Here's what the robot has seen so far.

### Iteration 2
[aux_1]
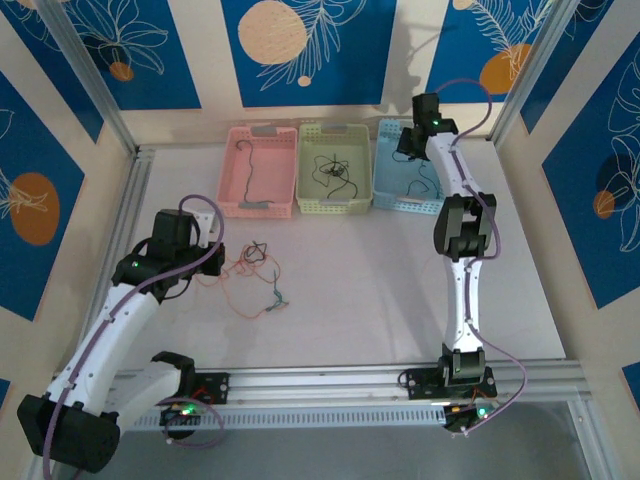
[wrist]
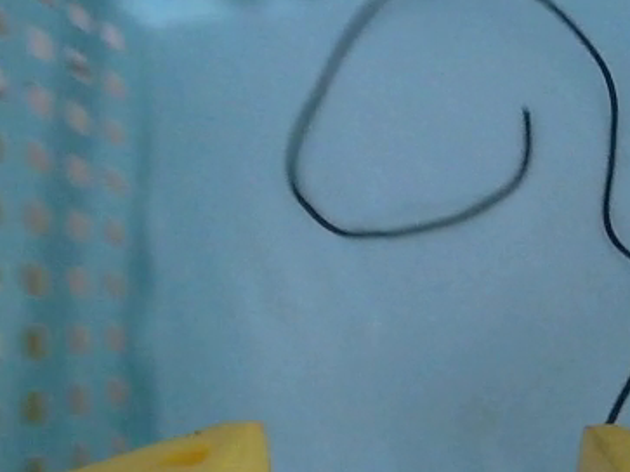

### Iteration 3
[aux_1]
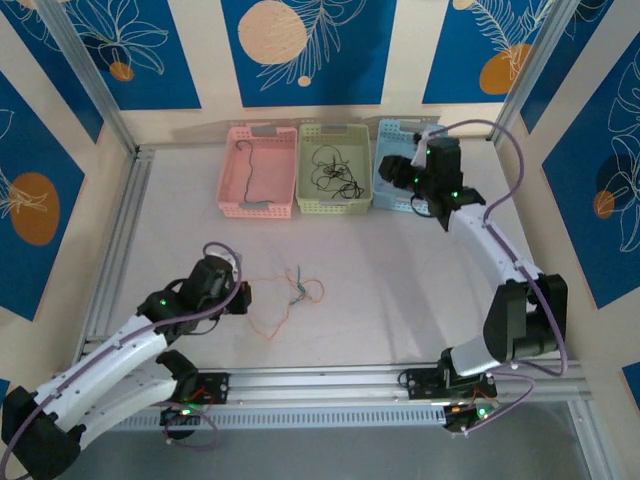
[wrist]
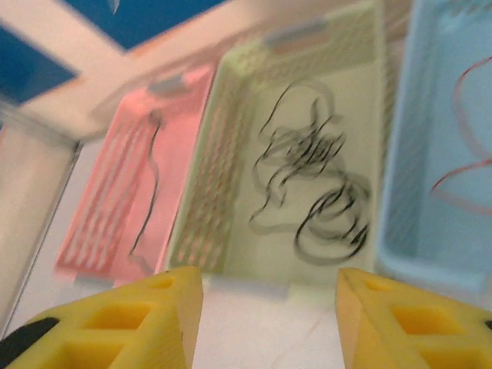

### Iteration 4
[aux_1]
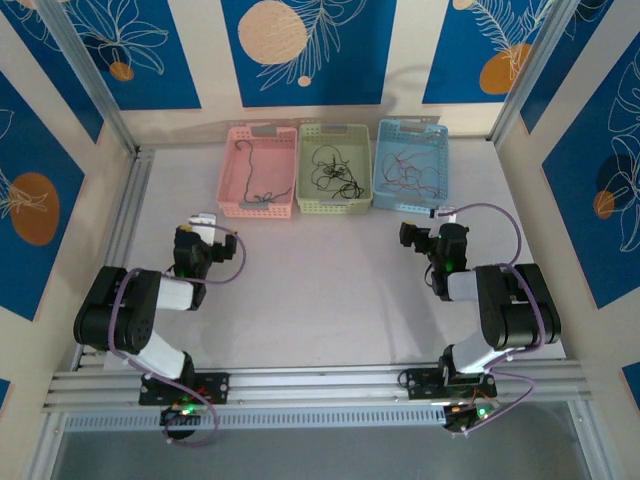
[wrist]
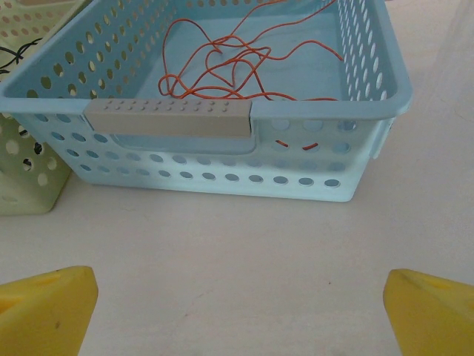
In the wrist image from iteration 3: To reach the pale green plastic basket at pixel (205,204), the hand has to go left.
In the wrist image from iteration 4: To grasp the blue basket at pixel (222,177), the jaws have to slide left.
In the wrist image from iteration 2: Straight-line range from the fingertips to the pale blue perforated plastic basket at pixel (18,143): 0.13 metres.
